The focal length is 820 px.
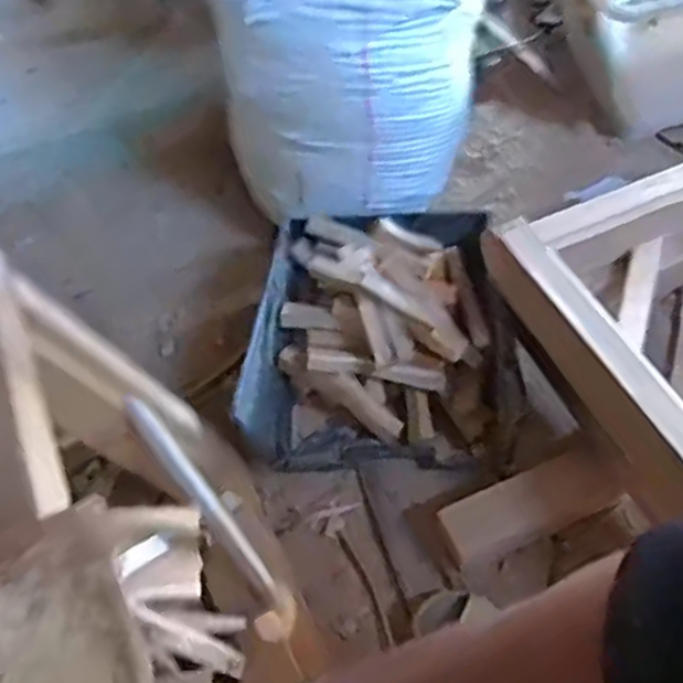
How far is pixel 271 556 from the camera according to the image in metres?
1.19

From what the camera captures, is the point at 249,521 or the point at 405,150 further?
the point at 405,150

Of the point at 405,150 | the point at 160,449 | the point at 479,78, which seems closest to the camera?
the point at 160,449

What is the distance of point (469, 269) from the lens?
138.5 cm

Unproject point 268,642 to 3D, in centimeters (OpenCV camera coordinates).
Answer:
(-9.4, 38.9, 109.0)

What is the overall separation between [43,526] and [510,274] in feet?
2.98

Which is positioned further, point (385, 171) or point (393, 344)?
point (385, 171)

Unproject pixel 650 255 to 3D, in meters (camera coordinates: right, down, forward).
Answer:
(0.488, -0.136, 1.274)

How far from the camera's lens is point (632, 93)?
1.57 meters

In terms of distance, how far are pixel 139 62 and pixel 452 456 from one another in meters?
1.27

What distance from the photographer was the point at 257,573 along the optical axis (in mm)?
1122

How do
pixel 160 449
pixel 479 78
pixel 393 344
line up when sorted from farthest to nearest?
1. pixel 479 78
2. pixel 393 344
3. pixel 160 449

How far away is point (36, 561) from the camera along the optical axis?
40.5 cm

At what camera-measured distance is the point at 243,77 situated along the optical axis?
134.5 centimetres

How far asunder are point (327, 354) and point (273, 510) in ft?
0.85

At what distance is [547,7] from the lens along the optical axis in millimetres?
1988

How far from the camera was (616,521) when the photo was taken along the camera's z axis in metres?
1.17

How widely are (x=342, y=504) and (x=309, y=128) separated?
629 millimetres

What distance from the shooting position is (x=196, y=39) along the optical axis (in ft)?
6.48

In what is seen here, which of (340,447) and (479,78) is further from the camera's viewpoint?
(479,78)

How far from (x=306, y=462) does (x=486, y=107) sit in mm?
880

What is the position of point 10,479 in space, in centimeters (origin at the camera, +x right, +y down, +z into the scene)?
(-27.3, 11.3, 69.1)

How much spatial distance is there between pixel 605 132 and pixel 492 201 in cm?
27.6
